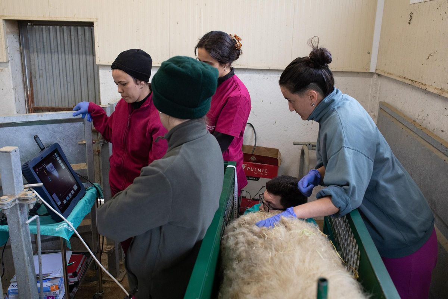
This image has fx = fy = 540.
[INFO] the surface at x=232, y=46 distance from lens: 2.83 m
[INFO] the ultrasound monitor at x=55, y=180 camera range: 2.55 m
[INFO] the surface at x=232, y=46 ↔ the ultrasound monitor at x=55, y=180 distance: 1.12 m
